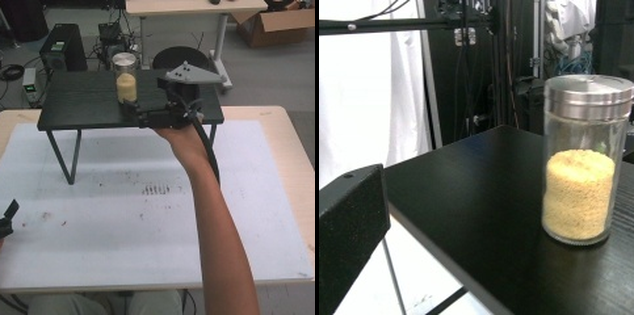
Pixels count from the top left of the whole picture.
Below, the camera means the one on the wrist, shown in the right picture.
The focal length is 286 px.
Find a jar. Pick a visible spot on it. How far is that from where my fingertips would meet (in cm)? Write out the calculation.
Where the fingertips would meet: at (521, 173), depth ≈ 11.2 cm
Jar: at (584, 158), depth ≈ 16.3 cm
Ahead = object depth - fingertip depth = 16.3 - 11.2 = 5.1 cm
Right of the fingertips ≈ 4.0 cm
Down from the fingertips ≈ -0.6 cm
Distance = √(ahead² + right² + down²) = √(5.1² + 4.0² + (-0.6)²) = 6.5 cm
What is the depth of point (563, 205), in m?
0.179
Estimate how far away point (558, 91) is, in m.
0.156
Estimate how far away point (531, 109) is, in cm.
195.1
